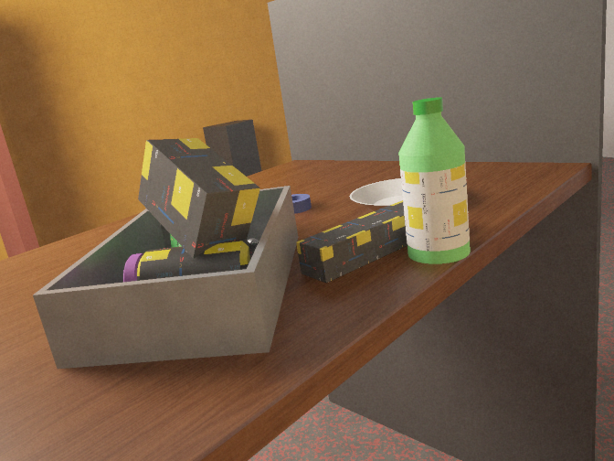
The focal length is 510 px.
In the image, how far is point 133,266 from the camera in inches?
20.60

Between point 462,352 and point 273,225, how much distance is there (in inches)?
31.01

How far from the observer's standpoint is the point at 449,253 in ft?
1.846

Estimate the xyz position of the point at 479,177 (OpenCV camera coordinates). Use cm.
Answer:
(28.9, -8.8, 88.3)

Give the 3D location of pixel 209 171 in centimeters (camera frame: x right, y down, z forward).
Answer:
(-10.0, -6.0, 52.2)

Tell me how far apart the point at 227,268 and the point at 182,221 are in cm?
6.8

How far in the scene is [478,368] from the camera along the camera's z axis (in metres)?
1.151

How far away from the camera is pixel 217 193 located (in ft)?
1.599

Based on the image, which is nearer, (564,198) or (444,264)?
(444,264)

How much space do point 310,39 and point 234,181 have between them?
75.7cm

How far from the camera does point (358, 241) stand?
0.578 meters

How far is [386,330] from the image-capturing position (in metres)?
0.472

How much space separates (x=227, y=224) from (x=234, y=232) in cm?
1.6

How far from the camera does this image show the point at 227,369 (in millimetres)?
423

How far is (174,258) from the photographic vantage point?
51.8cm

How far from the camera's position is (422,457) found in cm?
129.7

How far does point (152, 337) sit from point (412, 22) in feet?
2.655

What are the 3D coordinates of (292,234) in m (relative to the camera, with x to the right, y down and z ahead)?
(-0.019, 0.005, 0.671)

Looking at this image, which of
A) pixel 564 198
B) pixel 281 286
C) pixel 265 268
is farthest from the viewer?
pixel 564 198

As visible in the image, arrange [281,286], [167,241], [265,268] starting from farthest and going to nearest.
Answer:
1. [167,241]
2. [281,286]
3. [265,268]

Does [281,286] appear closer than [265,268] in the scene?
No

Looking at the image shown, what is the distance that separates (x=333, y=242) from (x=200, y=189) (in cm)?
15.9
